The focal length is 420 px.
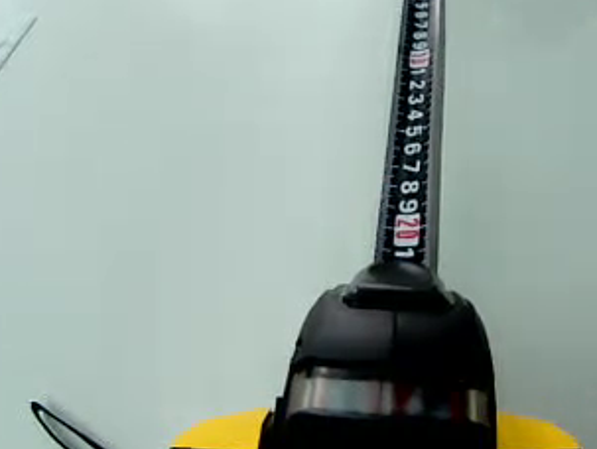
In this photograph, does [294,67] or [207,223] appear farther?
[294,67]

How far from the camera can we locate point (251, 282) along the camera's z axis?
0.554 feet

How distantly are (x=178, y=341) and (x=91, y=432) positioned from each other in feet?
0.205

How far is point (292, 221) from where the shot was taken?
0.178 m

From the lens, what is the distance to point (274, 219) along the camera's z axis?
7.07 inches

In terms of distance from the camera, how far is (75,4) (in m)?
0.328

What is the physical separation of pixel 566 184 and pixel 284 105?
14.6 centimetres

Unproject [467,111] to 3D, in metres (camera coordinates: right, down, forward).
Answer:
(0.083, -0.058, 0.190)

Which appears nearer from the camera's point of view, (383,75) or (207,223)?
(207,223)

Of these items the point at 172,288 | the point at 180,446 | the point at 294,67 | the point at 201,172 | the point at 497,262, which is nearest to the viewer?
the point at 180,446

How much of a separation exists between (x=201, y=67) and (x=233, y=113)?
0.161ft

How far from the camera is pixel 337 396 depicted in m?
0.067

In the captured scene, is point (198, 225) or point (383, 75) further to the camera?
point (383, 75)

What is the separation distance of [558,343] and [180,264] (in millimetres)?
161

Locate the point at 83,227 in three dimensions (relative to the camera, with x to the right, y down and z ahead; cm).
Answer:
(-11.4, 0.1, 19.8)

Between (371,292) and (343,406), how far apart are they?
0.024 meters

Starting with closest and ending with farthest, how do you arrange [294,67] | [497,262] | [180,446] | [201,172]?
[180,446] → [497,262] → [201,172] → [294,67]

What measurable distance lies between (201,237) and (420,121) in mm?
112

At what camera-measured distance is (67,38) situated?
296 millimetres

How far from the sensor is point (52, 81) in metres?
0.268

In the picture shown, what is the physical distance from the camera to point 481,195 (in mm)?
168

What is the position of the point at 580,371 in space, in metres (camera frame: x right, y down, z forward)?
(0.107, 0.059, 0.127)

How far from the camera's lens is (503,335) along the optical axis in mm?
141
